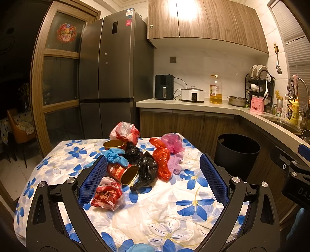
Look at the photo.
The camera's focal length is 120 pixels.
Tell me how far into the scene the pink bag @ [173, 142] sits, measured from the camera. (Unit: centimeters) 49.5
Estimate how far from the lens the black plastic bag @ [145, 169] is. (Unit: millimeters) 320
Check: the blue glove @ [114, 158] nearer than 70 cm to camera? Yes.
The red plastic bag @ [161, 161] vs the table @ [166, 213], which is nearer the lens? table
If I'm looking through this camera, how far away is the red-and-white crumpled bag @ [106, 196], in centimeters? 21.7
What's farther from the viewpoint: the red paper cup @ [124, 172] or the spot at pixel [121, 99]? spot at pixel [121, 99]
